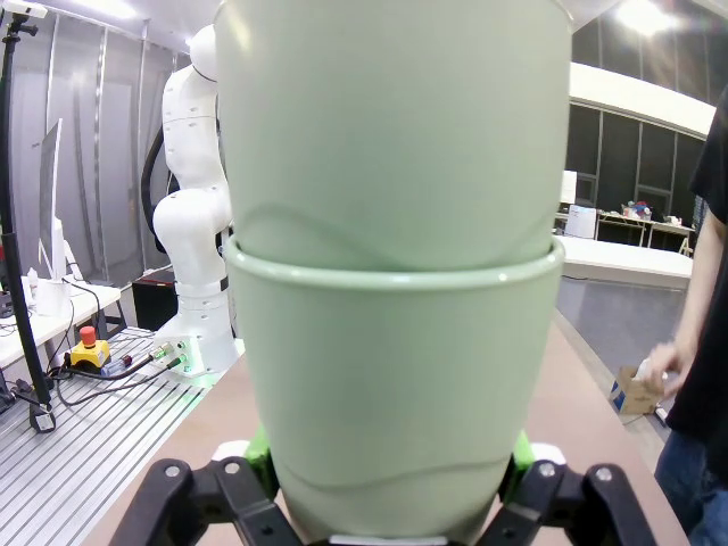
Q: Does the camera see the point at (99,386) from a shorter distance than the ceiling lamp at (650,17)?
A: Yes.
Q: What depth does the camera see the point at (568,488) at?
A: Depth: 8.5 cm.
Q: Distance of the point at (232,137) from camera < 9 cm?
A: Yes.
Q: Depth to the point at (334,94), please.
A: Roughly 5.5 cm from the viewpoint.
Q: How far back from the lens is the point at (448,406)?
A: Roughly 7.1 cm from the viewpoint.
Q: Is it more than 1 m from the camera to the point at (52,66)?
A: Yes.
